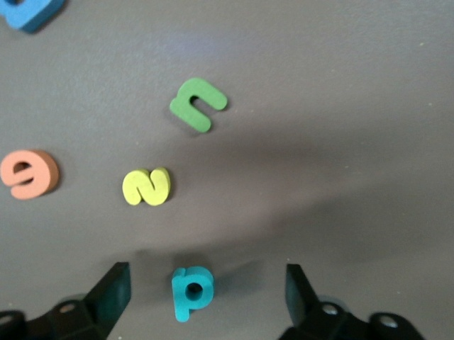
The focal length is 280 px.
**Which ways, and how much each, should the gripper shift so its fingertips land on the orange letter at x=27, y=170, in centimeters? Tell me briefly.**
Estimate: 9.6 centimetres left, 6.2 centimetres up and 1.2 centimetres back.

